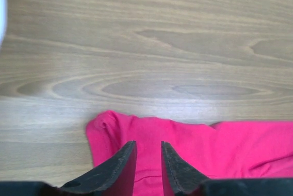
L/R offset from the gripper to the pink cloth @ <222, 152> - right by 10.5 cm
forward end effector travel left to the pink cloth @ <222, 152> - 7.5 cm
